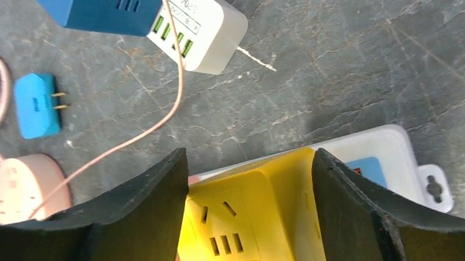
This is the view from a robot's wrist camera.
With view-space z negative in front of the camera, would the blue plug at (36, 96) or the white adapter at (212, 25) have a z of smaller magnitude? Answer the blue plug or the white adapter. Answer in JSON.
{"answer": "the white adapter"}
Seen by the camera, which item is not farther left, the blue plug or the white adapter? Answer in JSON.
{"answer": "the white adapter"}
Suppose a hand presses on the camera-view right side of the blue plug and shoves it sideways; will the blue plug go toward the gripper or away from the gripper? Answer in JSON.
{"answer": "away from the gripper"}
